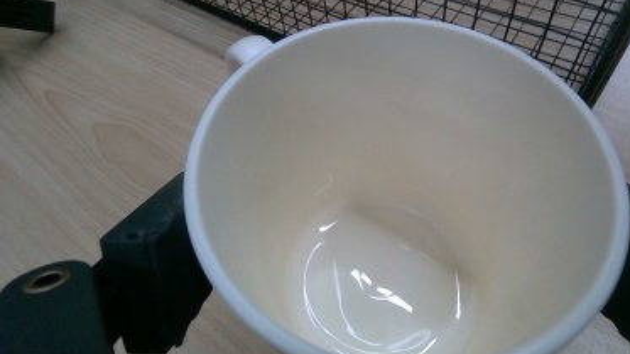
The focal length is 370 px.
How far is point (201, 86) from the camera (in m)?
0.235
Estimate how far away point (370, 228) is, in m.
0.132
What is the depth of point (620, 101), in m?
0.192
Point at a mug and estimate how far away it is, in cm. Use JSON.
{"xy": [379, 201], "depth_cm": 13.4}
